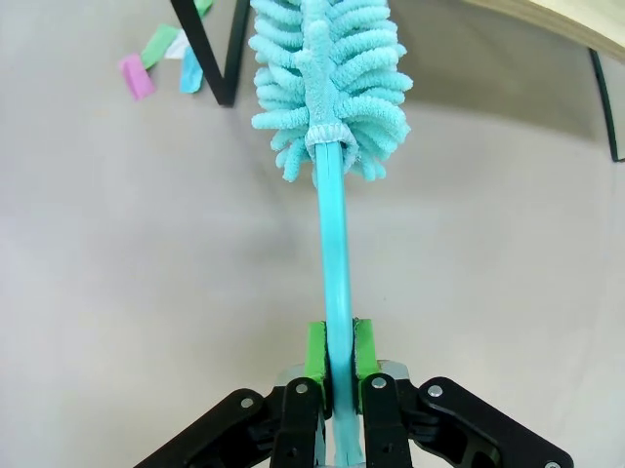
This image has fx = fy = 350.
### Range to the surface at 77,85? A rough figure will do.
25 cm

### What distance is the surface at 608,199 from the camera at? A rough figure will do.
28 cm

### How far is the surface at 439,322 to the surface at 525,89? A rough figure will do.
24 cm

